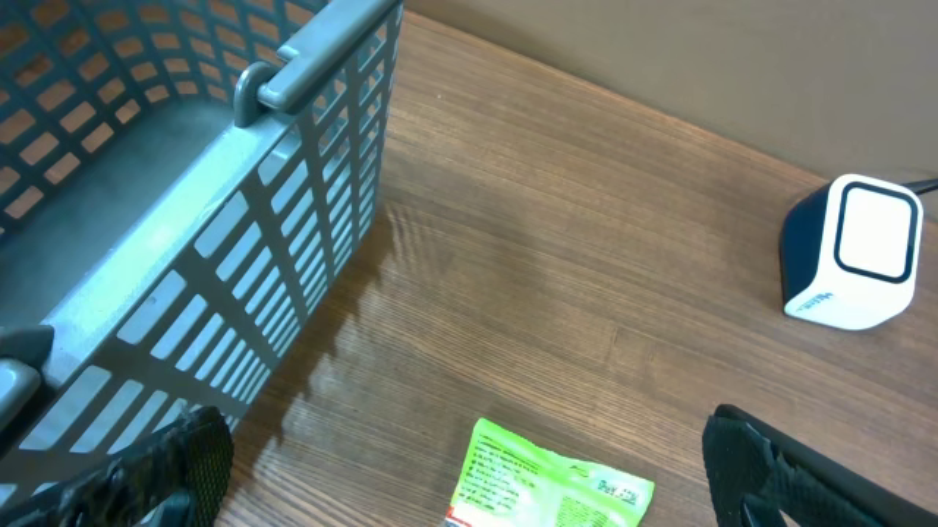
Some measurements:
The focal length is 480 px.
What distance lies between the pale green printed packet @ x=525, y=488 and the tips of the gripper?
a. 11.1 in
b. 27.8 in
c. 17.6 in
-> a
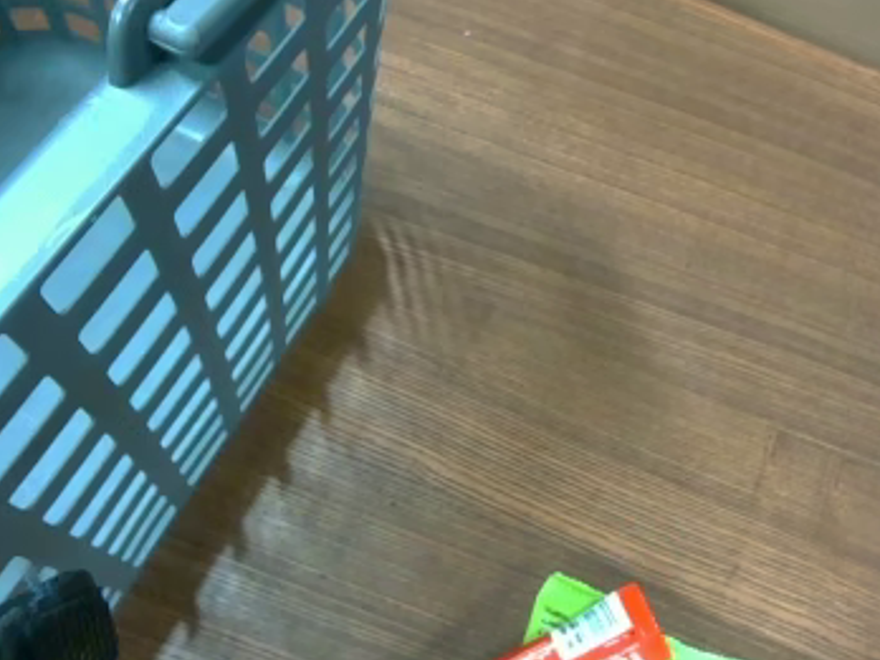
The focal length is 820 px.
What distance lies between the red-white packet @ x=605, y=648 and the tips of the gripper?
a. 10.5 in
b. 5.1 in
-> a
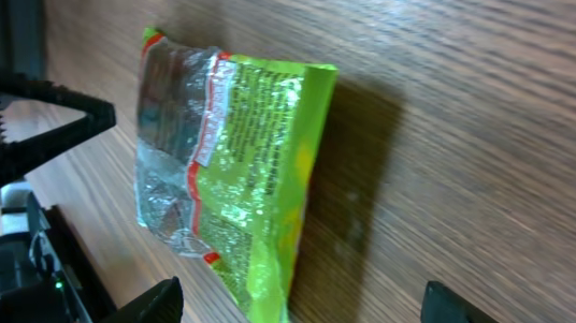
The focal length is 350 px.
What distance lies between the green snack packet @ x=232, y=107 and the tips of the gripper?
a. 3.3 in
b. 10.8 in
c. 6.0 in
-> a
